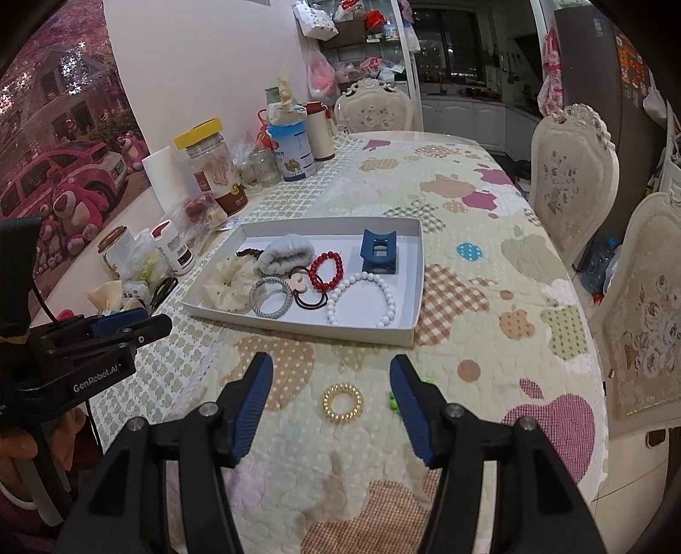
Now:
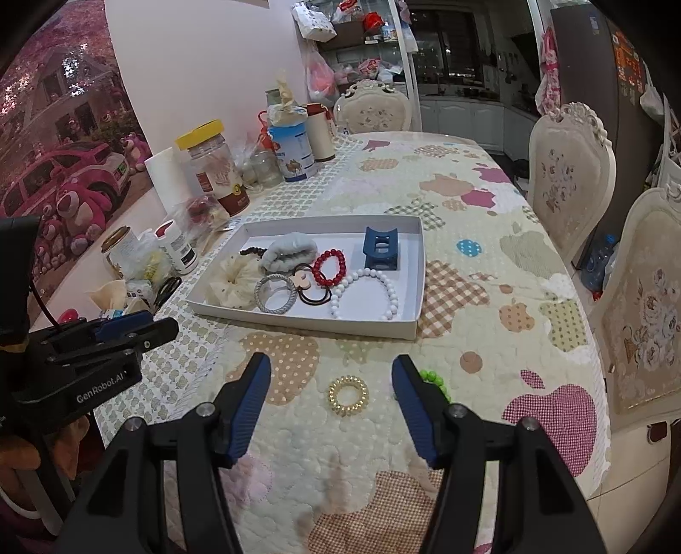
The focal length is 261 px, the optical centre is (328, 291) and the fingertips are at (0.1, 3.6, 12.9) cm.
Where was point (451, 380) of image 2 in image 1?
[448, 389]
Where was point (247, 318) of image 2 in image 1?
[242, 322]
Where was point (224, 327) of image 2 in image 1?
[219, 330]
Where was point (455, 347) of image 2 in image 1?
[453, 355]
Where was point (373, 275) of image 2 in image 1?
[370, 279]
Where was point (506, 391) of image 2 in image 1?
[504, 401]
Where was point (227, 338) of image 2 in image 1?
[222, 342]
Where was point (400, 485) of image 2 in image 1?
[393, 495]
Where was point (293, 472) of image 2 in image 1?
[287, 480]
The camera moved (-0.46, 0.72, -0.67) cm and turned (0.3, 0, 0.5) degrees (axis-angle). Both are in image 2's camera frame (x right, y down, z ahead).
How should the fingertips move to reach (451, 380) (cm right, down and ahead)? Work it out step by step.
Match in image 1: (448, 389)
Lens distortion: too large to triangulate
Depth ≈ 23.0 cm
Right of the camera ≈ 12.4 cm
Down from the camera ≈ 8.9 cm
Offset = (right, down, depth) - fingertips = (12.4, 8.9, 23.0) - (0.1, 3.6, 12.9) = (12.3, 5.3, 10.1) cm
Would the fingertips close on that exact spot? no
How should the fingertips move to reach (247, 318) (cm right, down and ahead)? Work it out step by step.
Match in image 1: (242, 322)
Lens distortion: small
Corrected for the turn = (242, 322) rotated by (-0.3, 0, -0.5) degrees = (242, 324)
Parallax in y = 324 - 318 = 6 px, too small to triangulate
Depth ≈ 33.1 cm
Right of the camera ≈ -10.6 cm
Down from the camera ≈ 3.6 cm
Offset = (right, down, depth) - fingertips = (-10.6, 3.6, 33.1) - (0.1, 3.6, 12.9) = (-10.7, 0.0, 20.2) cm
Would the fingertips close on that exact spot? no
